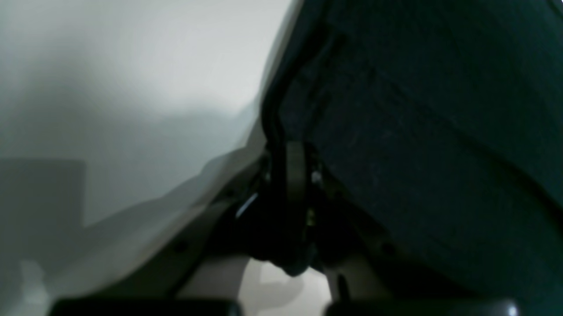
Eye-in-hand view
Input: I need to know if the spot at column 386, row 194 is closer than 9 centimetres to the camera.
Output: no
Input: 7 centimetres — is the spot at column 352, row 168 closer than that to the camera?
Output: no
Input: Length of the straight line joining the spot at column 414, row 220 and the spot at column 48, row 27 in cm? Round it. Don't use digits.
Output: twenty-one centimetres
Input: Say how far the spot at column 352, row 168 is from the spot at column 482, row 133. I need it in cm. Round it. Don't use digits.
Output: ten centimetres
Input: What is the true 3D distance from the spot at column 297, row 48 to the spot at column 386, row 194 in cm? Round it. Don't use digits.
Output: ten centimetres
